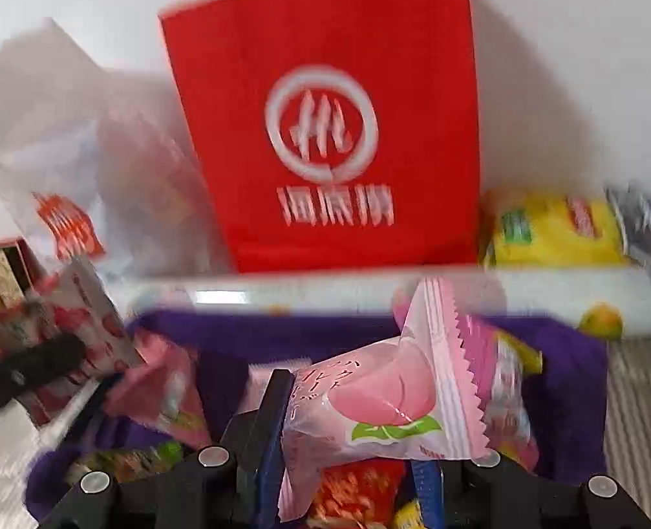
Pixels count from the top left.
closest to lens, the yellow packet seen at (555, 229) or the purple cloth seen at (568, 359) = the purple cloth
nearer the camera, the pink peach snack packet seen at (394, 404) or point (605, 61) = the pink peach snack packet seen at (394, 404)
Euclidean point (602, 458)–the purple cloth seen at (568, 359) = 7.6 centimeters
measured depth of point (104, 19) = 34.8 centimeters
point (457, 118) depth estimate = 24.3 centimeters
